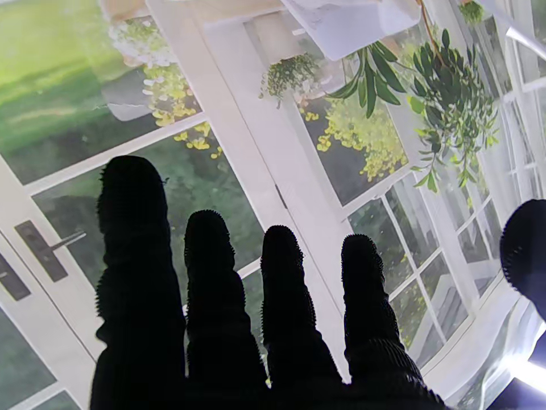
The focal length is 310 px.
The distance from the camera to the surface at 24,35 is 33.5cm.
Relative to the camera, the surface at 263,17 sits at a depth of 45.2cm.
A string stretched from the surface at 394,56 to the surface at 88,322 would measure 63.2cm.
Of the surface at 394,56 and the surface at 88,322, the one sitting further away is the surface at 394,56.
